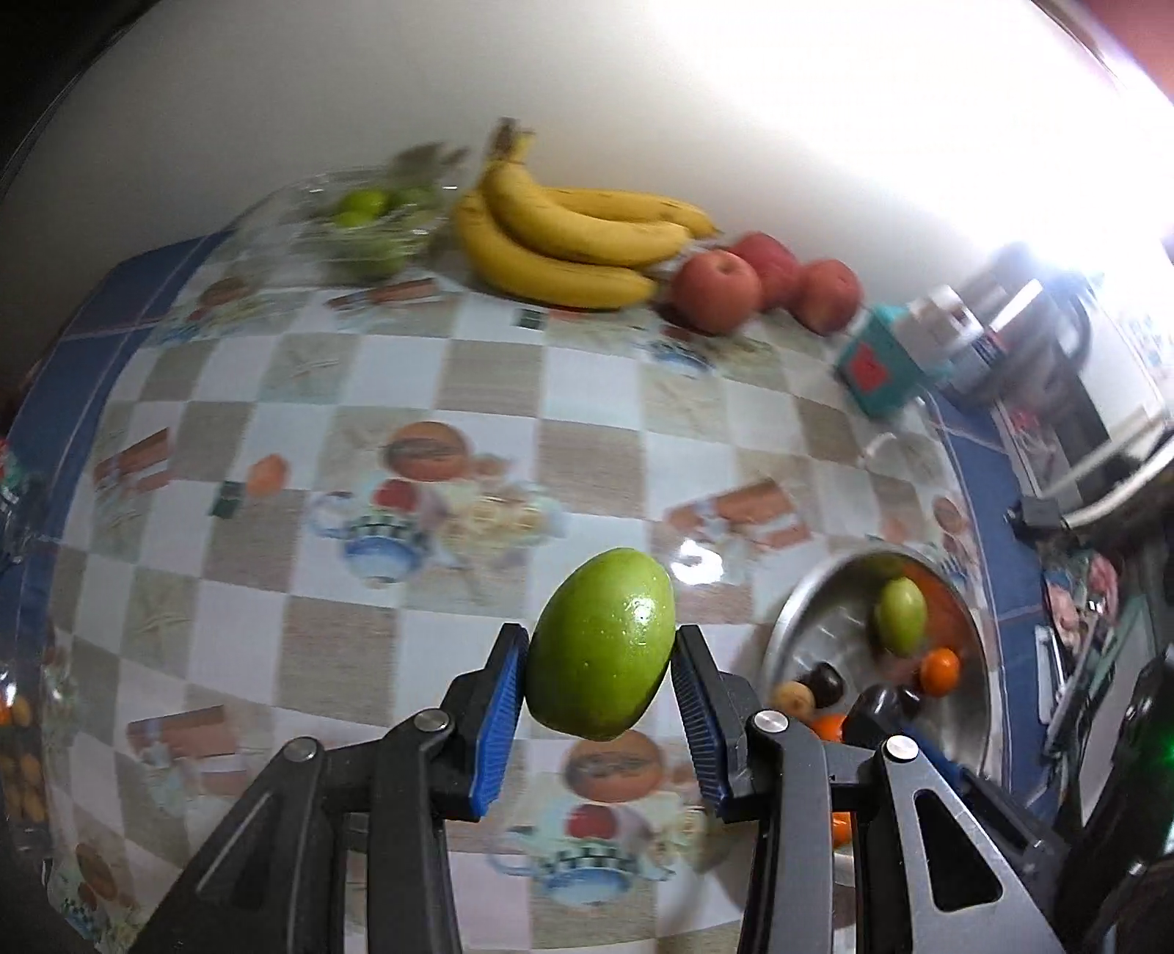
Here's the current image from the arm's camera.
(1) What does the green fruit located at (605,634) measure lengthwise?
Solution: Estimated 1.9 inches.
(2) Before the grasp: does the green fruit located at (605,634) fit within a 3 inches grip aperture?
Solution: Yes.
(3) In terms of depth, which comes first from the camera: the bowl located at (825,617) or the green fruit located at (605,634)?
Solution: That would be the green fruit.
